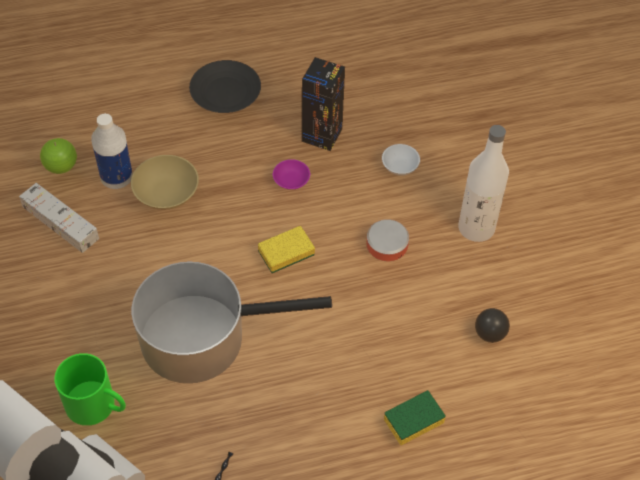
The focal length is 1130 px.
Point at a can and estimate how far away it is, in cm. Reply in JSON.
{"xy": [387, 240], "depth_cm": 226.1}
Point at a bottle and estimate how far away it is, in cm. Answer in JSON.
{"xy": [484, 189], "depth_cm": 216.5}
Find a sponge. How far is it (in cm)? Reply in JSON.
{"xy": [414, 417], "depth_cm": 204.5}
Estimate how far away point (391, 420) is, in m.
2.041
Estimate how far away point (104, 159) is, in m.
2.292
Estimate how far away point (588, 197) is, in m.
2.375
